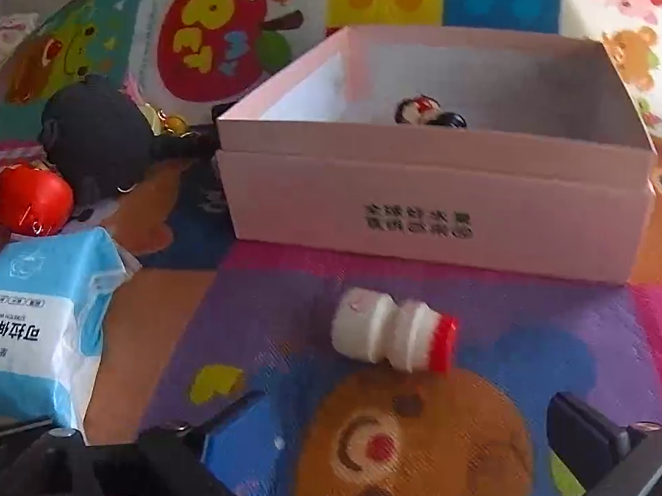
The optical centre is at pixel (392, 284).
1. Tell me the x, y and z of the small white bottle as seen from the camera, in centimetres, with x right, y down, z forward.
[-1.2, 1.9, 17.8]
